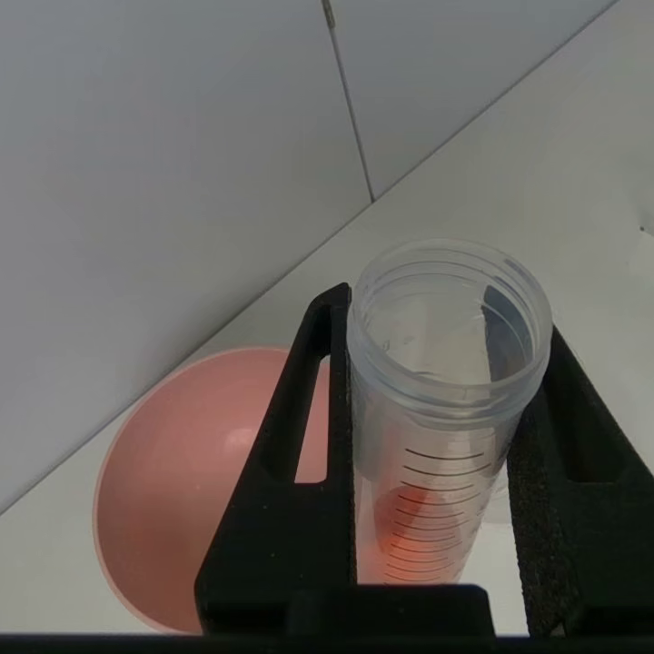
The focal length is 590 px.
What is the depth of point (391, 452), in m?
0.101
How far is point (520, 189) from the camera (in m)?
0.465
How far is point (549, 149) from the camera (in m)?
0.480
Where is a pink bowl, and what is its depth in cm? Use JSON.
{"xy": [183, 441], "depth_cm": 34.9}
